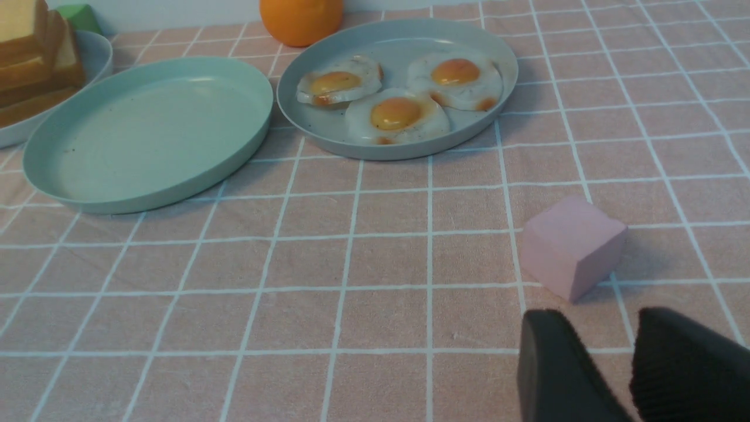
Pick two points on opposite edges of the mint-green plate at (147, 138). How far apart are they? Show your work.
Physical size ≈ 18.4 cm
Edge pixels: (27, 177), (272, 95)
Size in the image = sqrt((272 - 27)^2 + (177 - 95)^2) = 258 px
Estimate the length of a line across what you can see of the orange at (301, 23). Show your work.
Physical size ≈ 7.1 cm
Edge pixels: (263, 23), (340, 23)
Size in the image = 340 - 263 = 77 px
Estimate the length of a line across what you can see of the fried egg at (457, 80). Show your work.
Physical size ≈ 7.6 cm
Edge pixels: (407, 78), (502, 82)
Size in the image = sqrt((502 - 407)^2 + (82 - 78)^2) = 95 px
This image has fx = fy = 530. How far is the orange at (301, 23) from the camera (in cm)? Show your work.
Depth = focal length * physical size / size in the image = 530 * 7.1 / 77 = 48.9 cm
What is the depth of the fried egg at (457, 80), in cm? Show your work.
Depth = focal length * physical size / size in the image = 530 * 7.6 / 95 = 42.4 cm
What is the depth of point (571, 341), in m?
0.096
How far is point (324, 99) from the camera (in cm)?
41.1
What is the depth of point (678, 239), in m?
0.296
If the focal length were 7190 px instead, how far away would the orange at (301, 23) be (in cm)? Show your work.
Depth = focal length * physical size / size in the image = 7190 * 7.1 / 77 = 663.0 cm
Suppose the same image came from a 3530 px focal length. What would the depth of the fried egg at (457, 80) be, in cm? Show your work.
Depth = focal length * physical size / size in the image = 3530 * 7.6 / 95 = 282.4 cm
